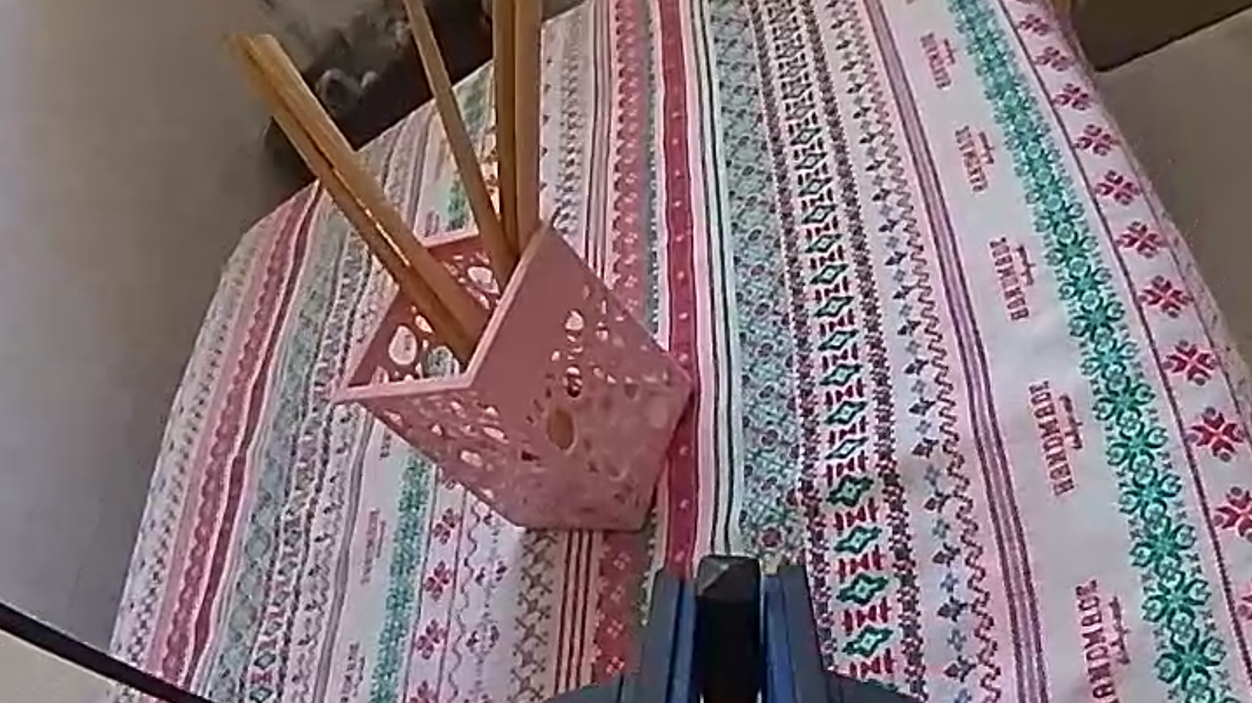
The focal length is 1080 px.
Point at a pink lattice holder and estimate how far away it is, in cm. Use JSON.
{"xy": [559, 414], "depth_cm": 36.0}
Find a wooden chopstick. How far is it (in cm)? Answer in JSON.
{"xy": [346, 178], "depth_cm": 37.8}
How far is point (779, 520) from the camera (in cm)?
35.1
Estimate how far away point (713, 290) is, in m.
0.448
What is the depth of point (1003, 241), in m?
0.373
